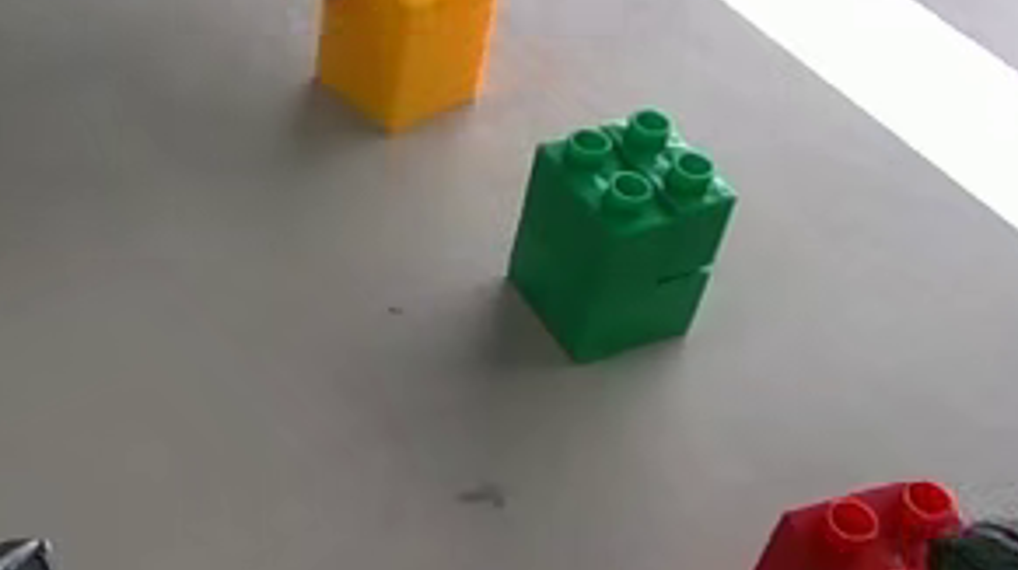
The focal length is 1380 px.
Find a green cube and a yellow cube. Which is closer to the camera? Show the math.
Green cube: pixel (627, 208), depth ≈ 27.5 cm
Yellow cube: pixel (411, 8), depth ≈ 32.3 cm
Depths: 27.5 < 32.3
Answer: green cube
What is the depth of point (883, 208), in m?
0.350
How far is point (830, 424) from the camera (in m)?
0.293
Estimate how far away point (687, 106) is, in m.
0.370
